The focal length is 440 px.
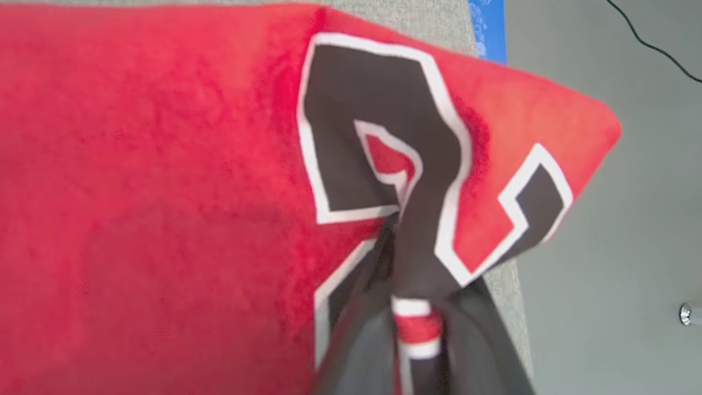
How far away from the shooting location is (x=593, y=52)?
867 millimetres

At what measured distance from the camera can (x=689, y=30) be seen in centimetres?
95.5

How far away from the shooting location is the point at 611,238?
0.827 meters

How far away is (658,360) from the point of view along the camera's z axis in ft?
2.784

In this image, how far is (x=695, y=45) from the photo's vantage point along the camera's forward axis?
956mm
